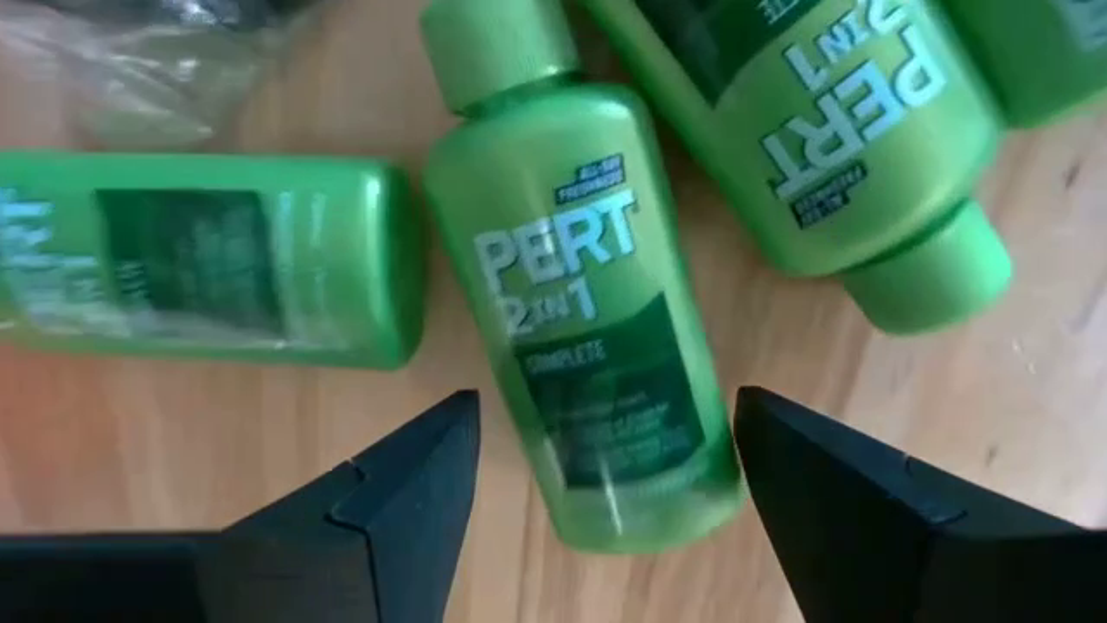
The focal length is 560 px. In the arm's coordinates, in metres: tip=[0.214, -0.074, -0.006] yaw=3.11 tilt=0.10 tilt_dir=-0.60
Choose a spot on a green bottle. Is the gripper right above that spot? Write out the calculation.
Green bottle: at (547, 187)
Going straight down, the gripper lands at: (619, 407)
Offset right in the image ≈ -0.010 m
Offset up in the image ≈ 0.044 m
Image right, in the arm's axes = (cos(yaw), sin(yaw)) = (cos(3.11), sin(3.11)) = (-1.000, 0.032)
Image up, in the arm's axes = (-sin(yaw), cos(yaw)) = (-0.032, -1.000)
Move = offset right × image right + offset up × image up = -0.010 × (-1.000, 0.032) + 0.044 × (-0.032, -1.000) = (0.009, -0.044) m
Goal = tip + move = (0.214, -0.074) + (0.009, -0.044) = (0.223, -0.118) m
Length of the move = √(0.009² + (-0.044)²) = 0.045 m
Lined up (within 0.02 m)? 0.045 ≥ 0.02, so no
